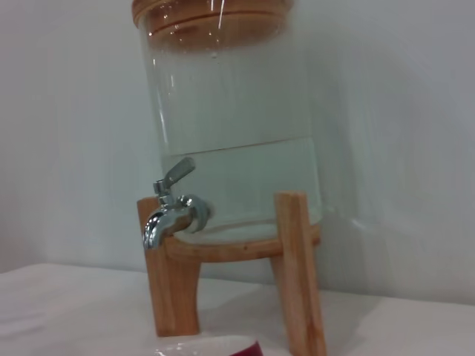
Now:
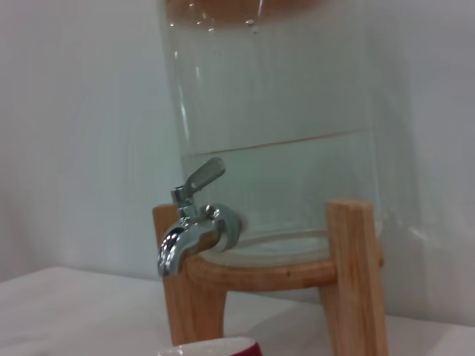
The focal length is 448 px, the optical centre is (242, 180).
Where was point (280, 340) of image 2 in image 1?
[244, 313]
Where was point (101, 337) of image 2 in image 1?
[89, 315]
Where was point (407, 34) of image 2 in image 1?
[346, 59]
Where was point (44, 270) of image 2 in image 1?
[30, 265]
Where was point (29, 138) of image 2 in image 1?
[17, 141]
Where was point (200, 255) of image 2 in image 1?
[176, 236]
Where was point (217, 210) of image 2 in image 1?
[190, 199]
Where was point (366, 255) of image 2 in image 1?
[302, 231]
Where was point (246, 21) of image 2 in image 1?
[213, 52]
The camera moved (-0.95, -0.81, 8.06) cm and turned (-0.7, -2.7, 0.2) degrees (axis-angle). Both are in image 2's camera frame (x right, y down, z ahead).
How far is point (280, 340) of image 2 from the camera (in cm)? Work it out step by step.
Match in image 1: (244, 313)
Lens distortion: small
Corrected for the turn = (244, 313) rotated by (0.7, 2.7, -0.2) degrees = (266, 307)
Parallax in y = 307 - 340 = -33 px
Pixels from centre = 307 - 180 = 127 px
Depth = (focal length * move down - pixels from centre * move ahead) / parallax = (448 * (-0.81) - 127 * 8.06) / (-33) = (-362.88 - 1023.62) / (-33) = -1386.5 / (-33) = 42.0 cm
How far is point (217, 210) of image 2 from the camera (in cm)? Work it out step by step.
Match in image 1: (190, 199)
Lens distortion: small
Corrected for the turn = (190, 199) rotated by (0.7, 2.7, -0.2) degrees = (211, 194)
Parallax in y = 194 - 210 = -16 px
Pixels from centre = 194 - 180 = 14 px
Depth = (focal length * move down - pixels from centre * move ahead) / parallax = (448 * (-0.81) - 14 * 8.06) / (-16) = (-362.88 - 112.84) / (-16) = -475.72 / (-16) = 29.7 cm
